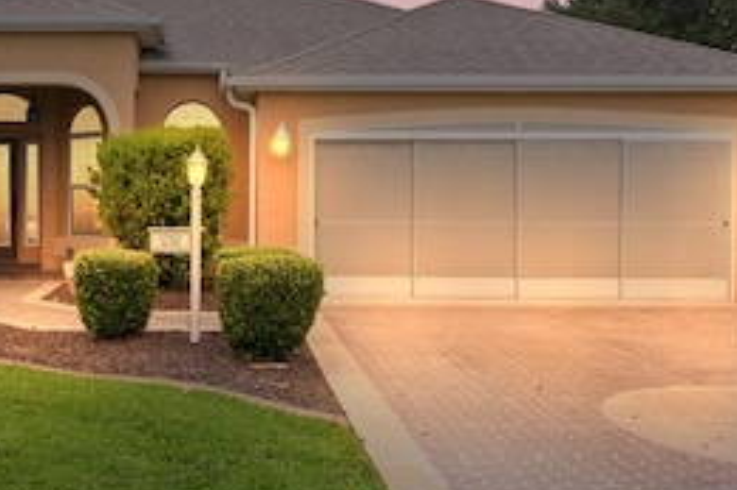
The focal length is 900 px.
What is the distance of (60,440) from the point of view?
18.4 feet

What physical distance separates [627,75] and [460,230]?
3150mm

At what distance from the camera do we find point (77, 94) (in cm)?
1583

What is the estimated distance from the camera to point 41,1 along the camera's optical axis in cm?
1408

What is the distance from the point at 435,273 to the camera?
541 inches

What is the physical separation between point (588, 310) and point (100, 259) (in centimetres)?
726

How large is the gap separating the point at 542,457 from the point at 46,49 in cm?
1076

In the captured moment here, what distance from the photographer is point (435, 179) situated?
44.9 feet

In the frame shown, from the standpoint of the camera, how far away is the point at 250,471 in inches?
214

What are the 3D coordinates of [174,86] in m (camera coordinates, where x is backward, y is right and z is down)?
(-15.45, -3.41, -2.79)

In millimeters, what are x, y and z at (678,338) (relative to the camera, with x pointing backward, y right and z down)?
(-11543, 3435, 1069)

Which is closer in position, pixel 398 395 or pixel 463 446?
pixel 463 446

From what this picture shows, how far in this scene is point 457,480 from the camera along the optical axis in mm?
5874

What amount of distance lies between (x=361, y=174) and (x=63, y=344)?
19.2ft

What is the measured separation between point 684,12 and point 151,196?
32733mm

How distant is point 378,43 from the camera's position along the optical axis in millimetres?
14087

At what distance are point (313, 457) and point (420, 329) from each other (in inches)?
224

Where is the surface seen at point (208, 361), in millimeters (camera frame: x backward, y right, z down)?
(-8405, -1521, 1094)

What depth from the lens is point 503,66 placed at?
1372 cm
